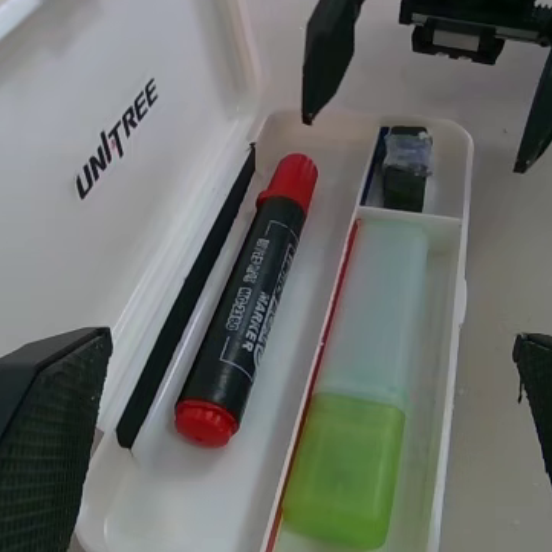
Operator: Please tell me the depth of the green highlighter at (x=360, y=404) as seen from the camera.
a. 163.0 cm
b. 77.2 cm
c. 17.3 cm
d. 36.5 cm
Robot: c
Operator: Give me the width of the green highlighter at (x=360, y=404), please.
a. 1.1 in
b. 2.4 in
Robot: a
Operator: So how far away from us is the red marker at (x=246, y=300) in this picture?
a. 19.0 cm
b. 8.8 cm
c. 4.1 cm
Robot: a
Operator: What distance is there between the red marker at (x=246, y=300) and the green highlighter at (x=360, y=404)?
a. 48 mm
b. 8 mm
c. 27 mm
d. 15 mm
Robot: a
